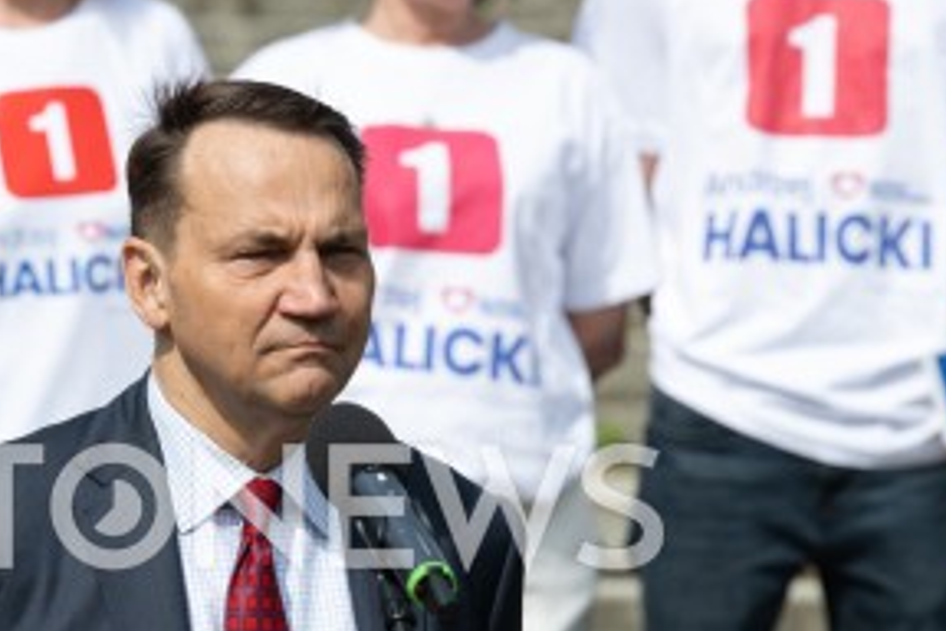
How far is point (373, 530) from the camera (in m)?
7.449
